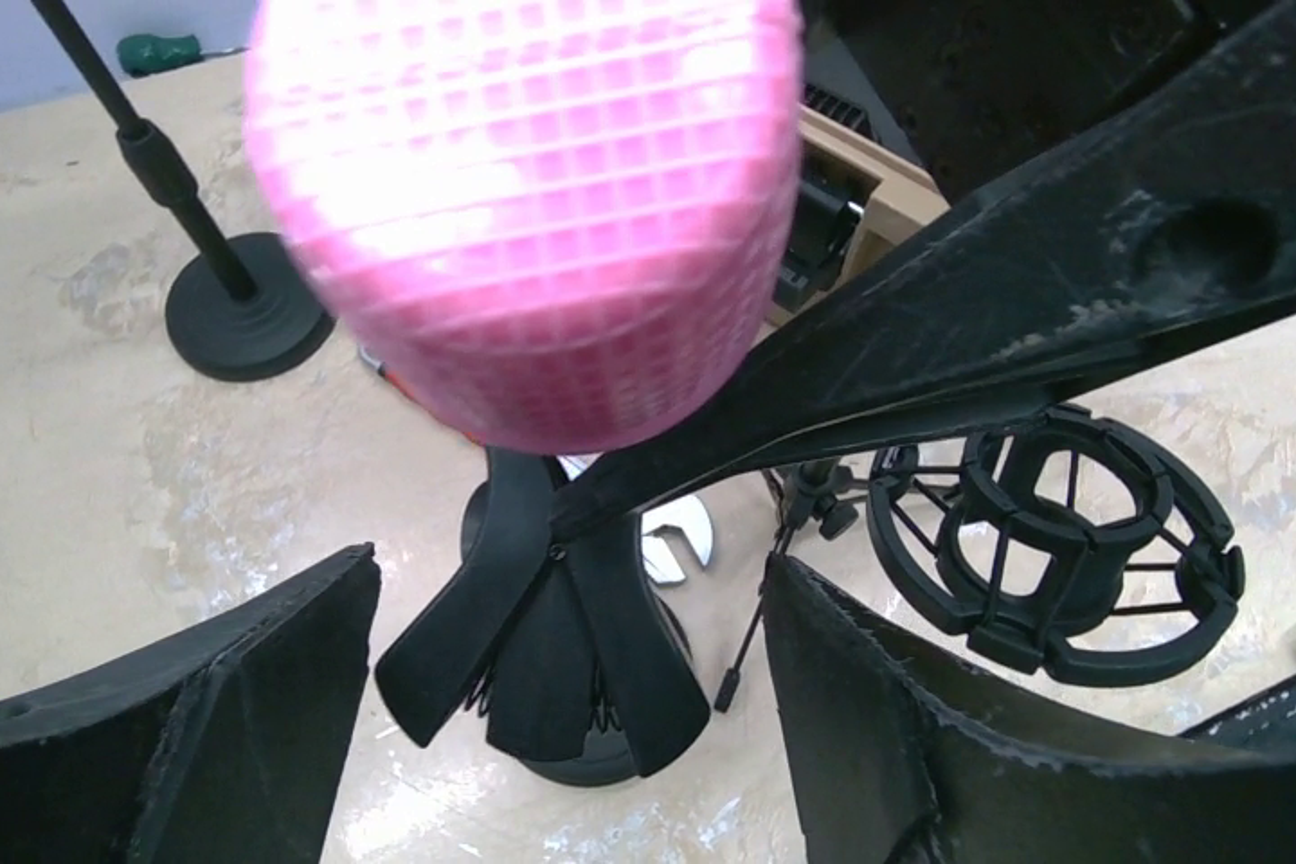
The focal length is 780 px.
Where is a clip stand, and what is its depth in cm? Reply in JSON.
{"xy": [249, 323], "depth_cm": 48.6}
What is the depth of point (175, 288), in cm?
49.7
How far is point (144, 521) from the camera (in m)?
0.447
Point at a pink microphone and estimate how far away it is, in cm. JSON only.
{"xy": [530, 153], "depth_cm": 4.8}
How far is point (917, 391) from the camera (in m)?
0.075
